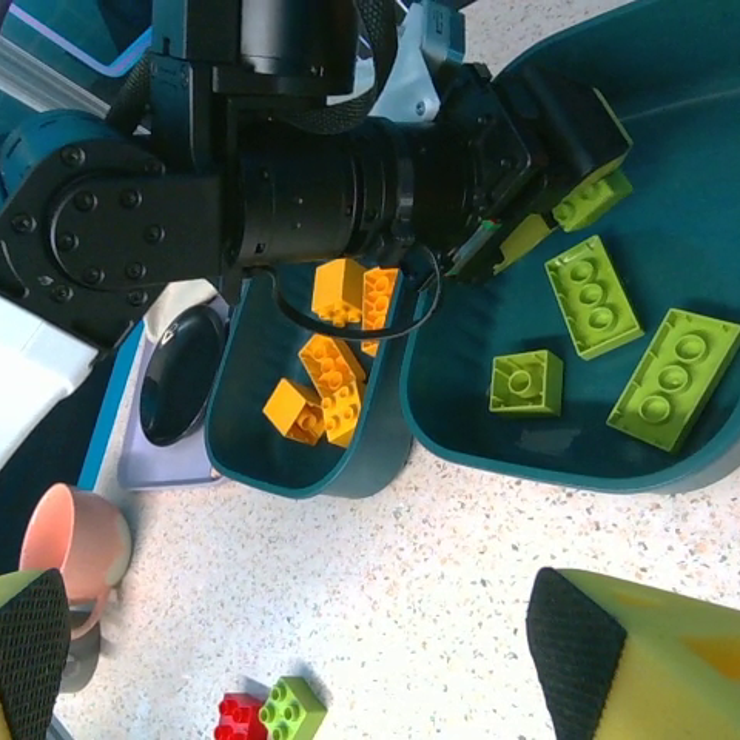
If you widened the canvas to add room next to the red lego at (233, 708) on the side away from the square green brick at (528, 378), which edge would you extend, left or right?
left
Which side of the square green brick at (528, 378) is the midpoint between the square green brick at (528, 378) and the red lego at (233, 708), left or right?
left
